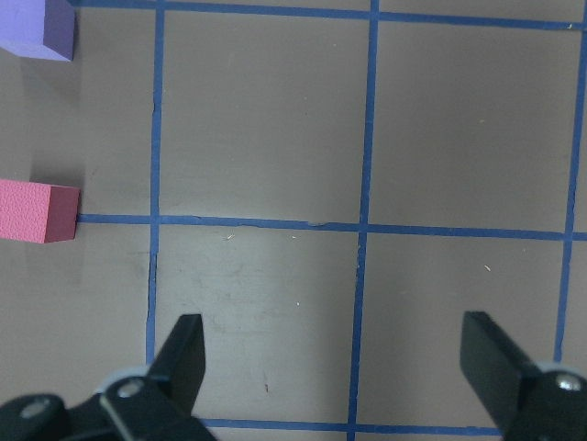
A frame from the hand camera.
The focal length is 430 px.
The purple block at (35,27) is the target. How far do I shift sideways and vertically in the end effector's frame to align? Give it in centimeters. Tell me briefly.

Shift 28 centimetres to the left and 17 centimetres up.

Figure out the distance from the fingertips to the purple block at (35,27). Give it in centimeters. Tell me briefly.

About 44 centimetres.

